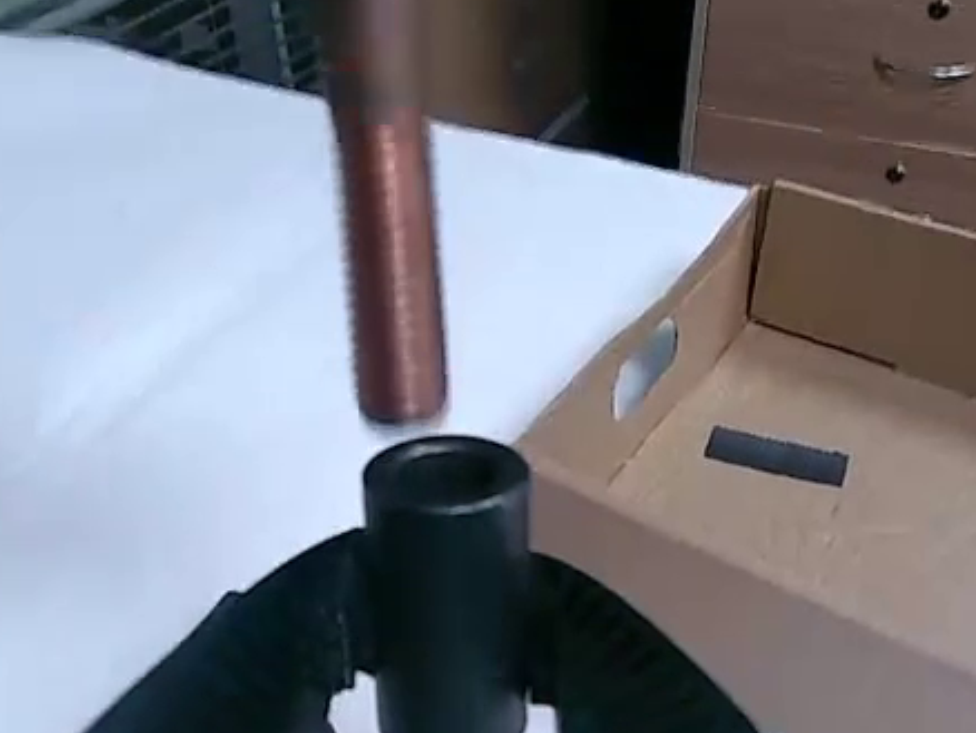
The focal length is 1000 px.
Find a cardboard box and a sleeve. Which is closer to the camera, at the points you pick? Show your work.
Cardboard box: at (801, 631), depth ≈ 26.2 cm
Sleeve: at (449, 595), depth ≈ 12.2 cm
Depths: 12.2 < 26.2
Closer to the camera: sleeve
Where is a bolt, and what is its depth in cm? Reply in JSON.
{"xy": [382, 228], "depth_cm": 10.4}
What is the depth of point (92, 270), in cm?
50.1
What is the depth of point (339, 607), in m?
0.12
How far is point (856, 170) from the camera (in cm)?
144.4
